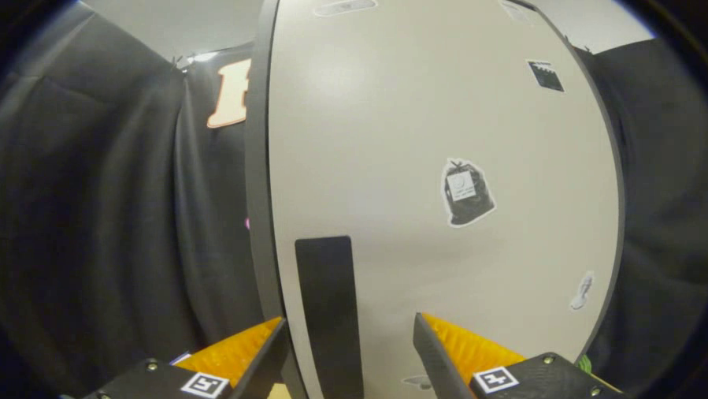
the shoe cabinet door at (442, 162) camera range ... 0.16 m.
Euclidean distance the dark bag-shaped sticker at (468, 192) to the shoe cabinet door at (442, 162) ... 0.03 m.
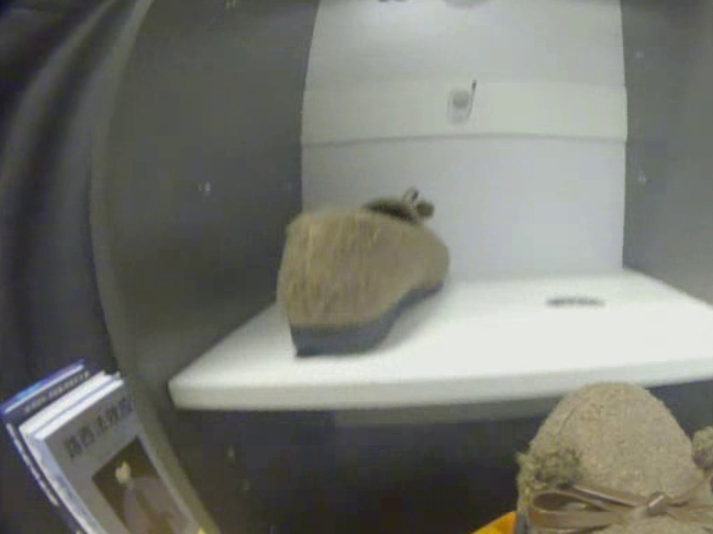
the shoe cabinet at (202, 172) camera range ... 0.28 m.
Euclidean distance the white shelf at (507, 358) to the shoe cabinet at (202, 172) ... 0.23 m.
